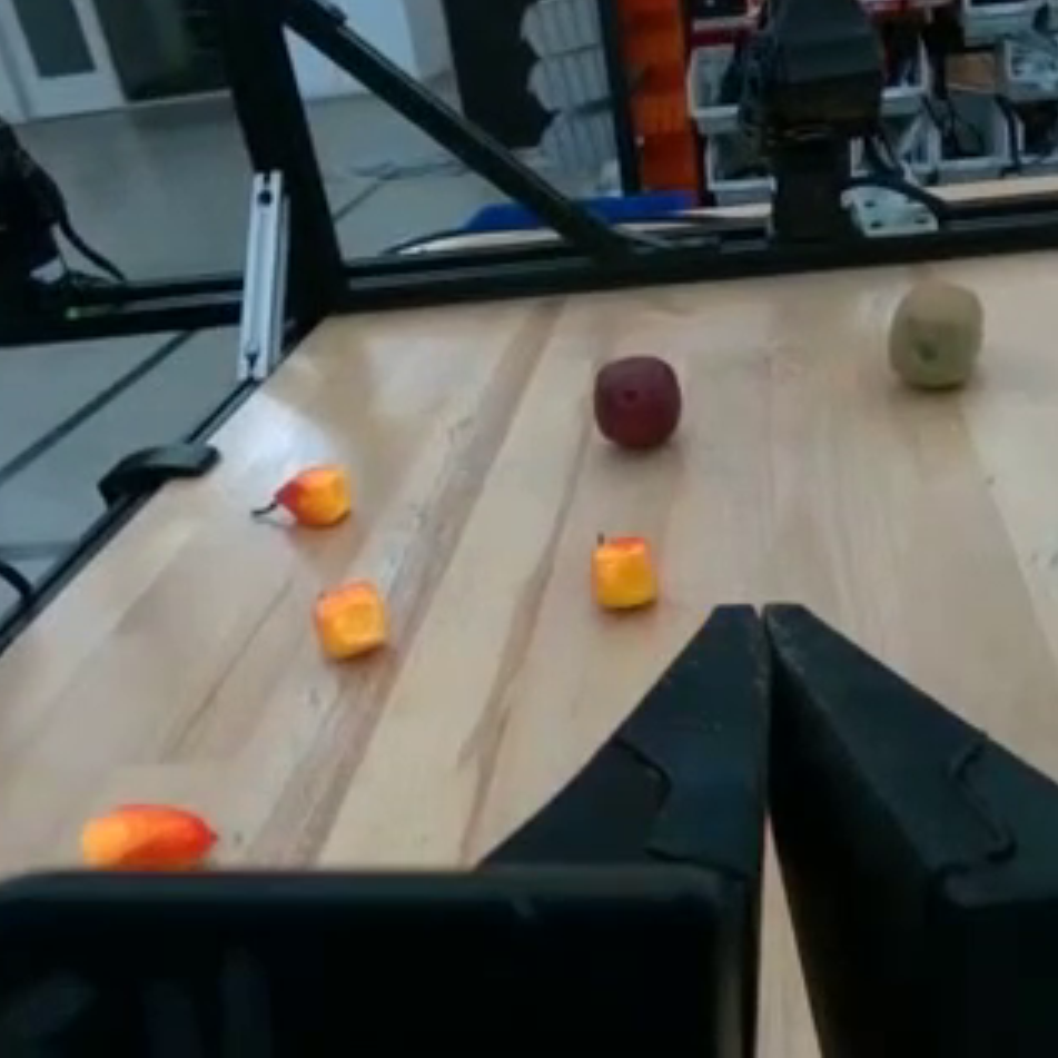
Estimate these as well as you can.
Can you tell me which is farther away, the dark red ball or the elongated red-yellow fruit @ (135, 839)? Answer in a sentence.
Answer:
Depth comparison of the dark red ball and the elongated red-yellow fruit @ (135, 839): the farther is the dark red ball.
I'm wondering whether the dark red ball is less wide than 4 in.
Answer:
yes
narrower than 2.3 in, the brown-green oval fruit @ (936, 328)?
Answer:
yes
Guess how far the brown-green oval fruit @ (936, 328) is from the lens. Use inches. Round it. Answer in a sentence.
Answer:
Along the camera's viewing axis, the brown-green oval fruit @ (936, 328) is 21 in out.
